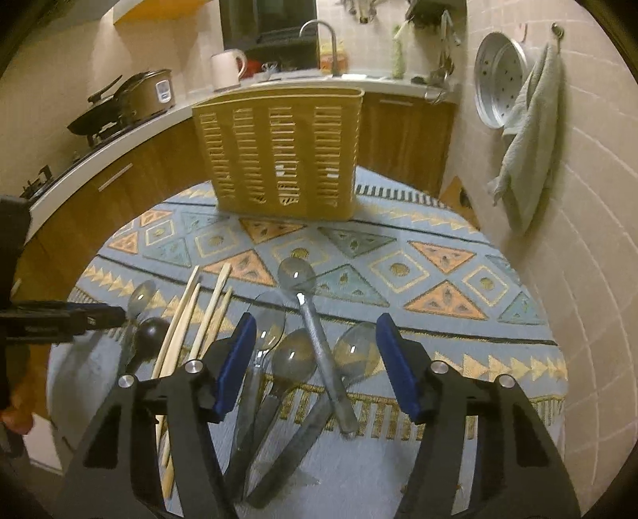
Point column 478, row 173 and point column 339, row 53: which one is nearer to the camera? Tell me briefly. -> Point column 478, row 173 is closer.
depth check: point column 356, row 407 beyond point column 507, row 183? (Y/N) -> N.
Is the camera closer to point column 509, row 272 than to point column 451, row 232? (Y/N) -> Y.
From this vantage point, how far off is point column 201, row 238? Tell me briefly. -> Roughly 27.4 cm from the viewpoint.
